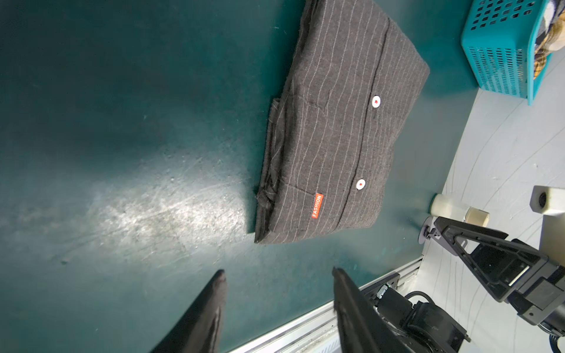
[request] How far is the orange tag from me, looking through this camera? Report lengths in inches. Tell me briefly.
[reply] Around 7.8 in.
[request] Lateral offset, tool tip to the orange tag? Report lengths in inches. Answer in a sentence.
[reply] That's 1.6 in right.
